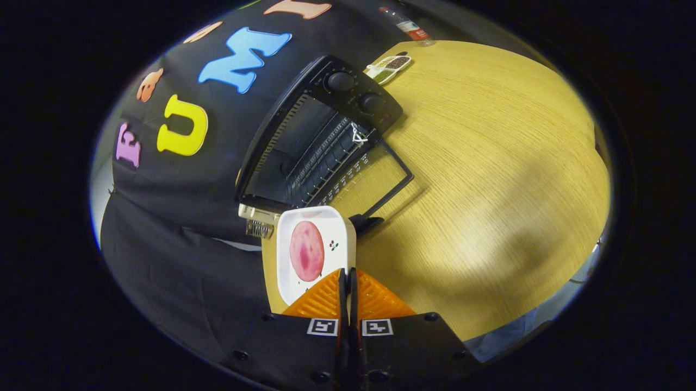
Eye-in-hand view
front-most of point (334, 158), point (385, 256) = point (385, 256)
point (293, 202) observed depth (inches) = 15.6
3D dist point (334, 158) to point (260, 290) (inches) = 29.4
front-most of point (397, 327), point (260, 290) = point (397, 327)
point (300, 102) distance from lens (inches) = 7.9
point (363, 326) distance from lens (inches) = 2.4
